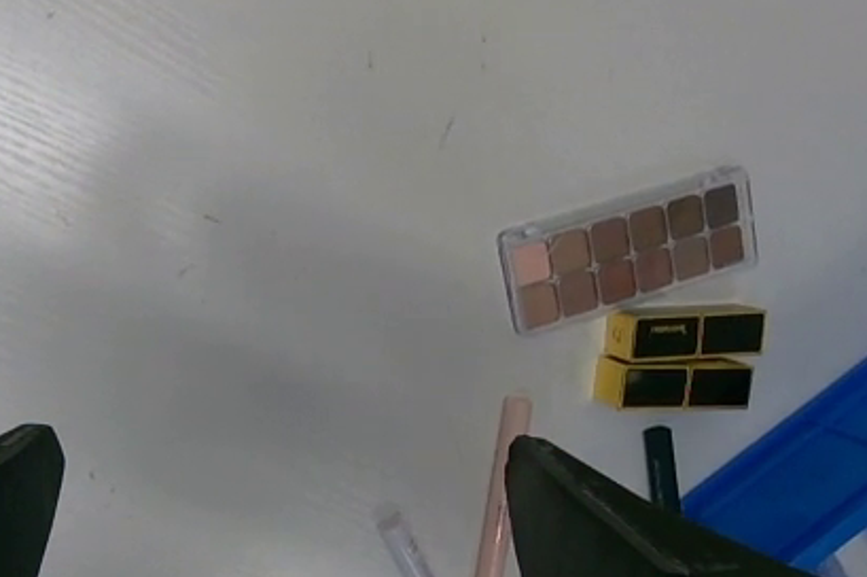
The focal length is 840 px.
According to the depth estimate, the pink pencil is 40.6 cm from the camera.
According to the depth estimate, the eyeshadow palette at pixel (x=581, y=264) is 39.7 cm from the camera.
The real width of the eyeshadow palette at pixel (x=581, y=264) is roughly 5.0 cm.
